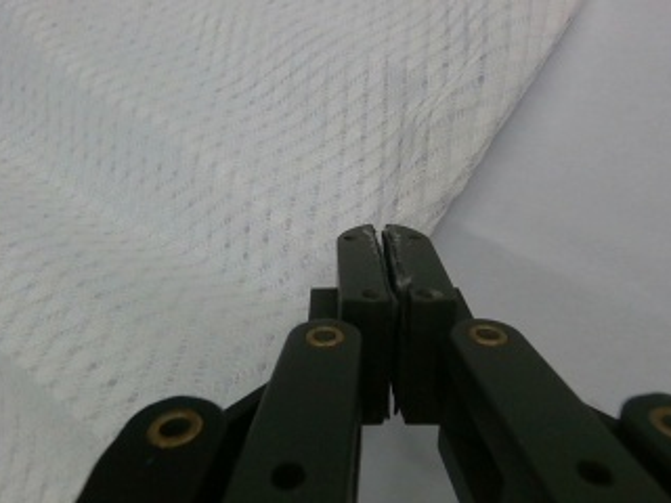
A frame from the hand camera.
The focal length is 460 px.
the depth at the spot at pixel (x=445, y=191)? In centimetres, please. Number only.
11.1
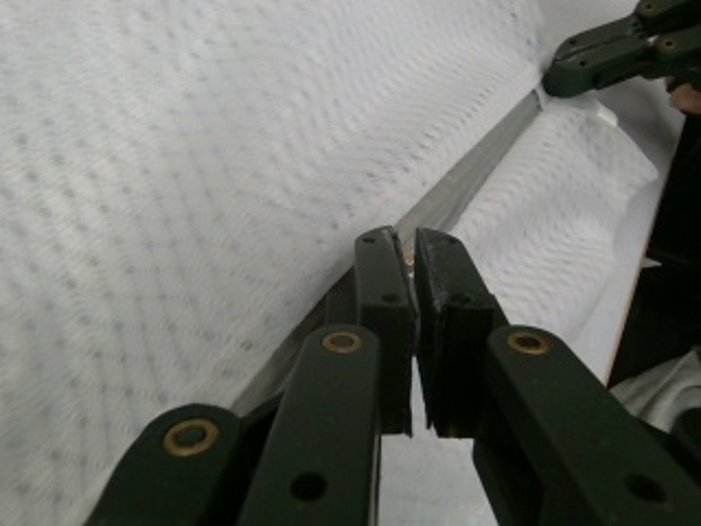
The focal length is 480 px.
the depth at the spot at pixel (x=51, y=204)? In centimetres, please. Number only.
10.6
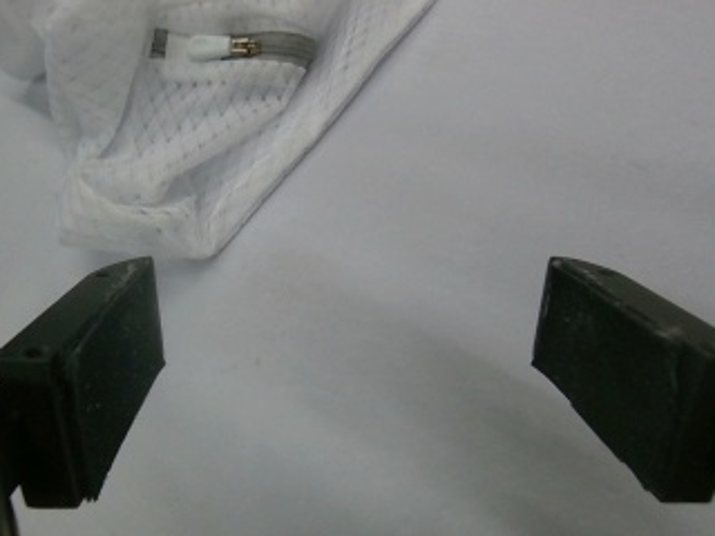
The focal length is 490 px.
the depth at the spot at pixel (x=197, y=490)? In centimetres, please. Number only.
13.3
